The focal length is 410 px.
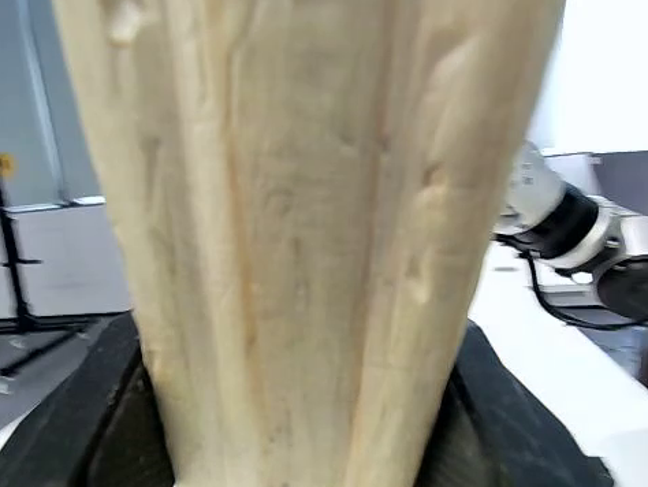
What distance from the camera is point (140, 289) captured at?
5.4 centimetres

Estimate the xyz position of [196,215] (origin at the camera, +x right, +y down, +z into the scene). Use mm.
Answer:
(-16, -3, 50)

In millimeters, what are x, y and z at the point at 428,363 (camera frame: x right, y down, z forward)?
(14, 16, 56)

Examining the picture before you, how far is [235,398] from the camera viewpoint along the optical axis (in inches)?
2.30

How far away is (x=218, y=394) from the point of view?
59 millimetres

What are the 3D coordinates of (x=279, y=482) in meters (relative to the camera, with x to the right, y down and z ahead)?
(-0.007, 0.039, 0.065)

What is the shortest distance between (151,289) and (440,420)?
47mm

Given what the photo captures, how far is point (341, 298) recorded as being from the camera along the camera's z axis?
0.173 ft

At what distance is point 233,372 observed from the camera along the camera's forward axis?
5.7cm

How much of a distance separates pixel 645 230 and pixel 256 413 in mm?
433

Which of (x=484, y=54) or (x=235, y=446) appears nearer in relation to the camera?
(x=484, y=54)

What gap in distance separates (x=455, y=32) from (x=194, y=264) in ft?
0.124

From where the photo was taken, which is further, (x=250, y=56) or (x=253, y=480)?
(x=253, y=480)

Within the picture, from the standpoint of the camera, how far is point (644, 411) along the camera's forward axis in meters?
0.391

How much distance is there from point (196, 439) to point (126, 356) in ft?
0.057

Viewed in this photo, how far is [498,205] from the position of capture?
0.051 m

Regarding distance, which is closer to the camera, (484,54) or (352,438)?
(484,54)

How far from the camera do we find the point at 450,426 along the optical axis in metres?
0.060

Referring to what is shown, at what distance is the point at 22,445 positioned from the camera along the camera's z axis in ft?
0.164

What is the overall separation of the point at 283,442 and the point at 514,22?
0.196ft
